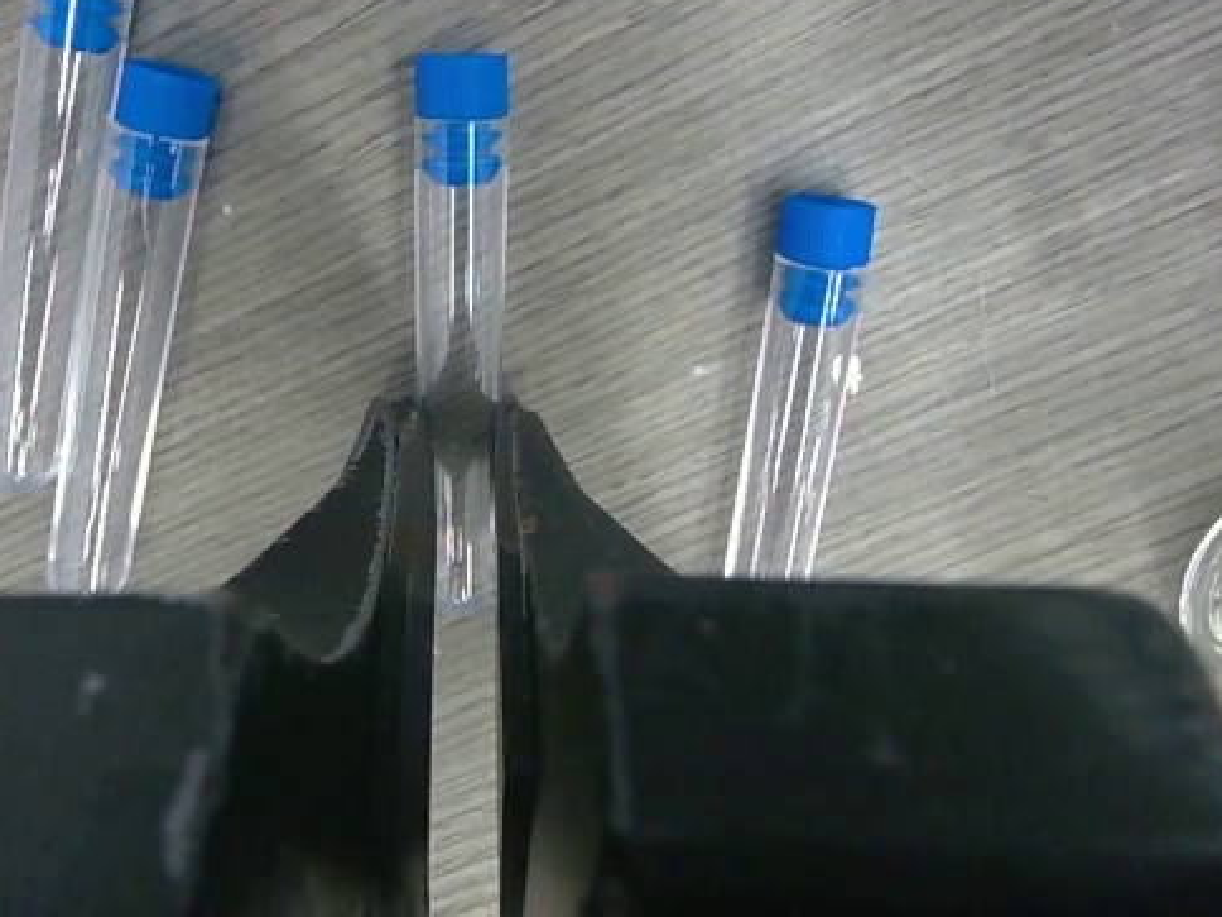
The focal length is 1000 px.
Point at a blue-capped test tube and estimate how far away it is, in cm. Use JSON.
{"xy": [826, 233], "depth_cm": 13.4}
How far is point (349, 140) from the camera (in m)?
0.14
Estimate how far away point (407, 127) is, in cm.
14.1
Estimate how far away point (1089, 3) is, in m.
0.14
